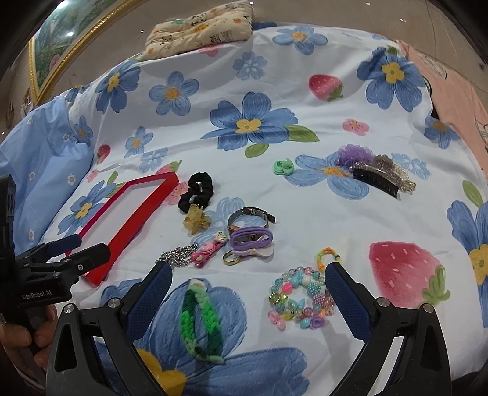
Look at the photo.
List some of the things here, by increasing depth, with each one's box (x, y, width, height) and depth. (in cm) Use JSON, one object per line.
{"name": "colorful bead bracelet", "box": [268, 266, 66, 65], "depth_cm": 15.6}
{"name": "green braided bracelet", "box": [180, 279, 44, 85], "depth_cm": 17.0}
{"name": "purple hair tie", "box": [230, 227, 43, 24], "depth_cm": 22.0}
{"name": "pink hair clip", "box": [190, 231, 38, 37], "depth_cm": 22.2}
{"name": "silver metal chain", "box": [156, 242, 42, 27], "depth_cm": 23.7}
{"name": "yellow claw clip", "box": [183, 203, 28, 32], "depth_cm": 26.8}
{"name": "purple hair tie", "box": [336, 144, 39, 24], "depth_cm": 30.0}
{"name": "green hair tie", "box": [273, 158, 21, 17], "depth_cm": 33.4}
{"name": "black scrunchie", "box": [178, 172, 36, 41], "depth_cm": 34.3}

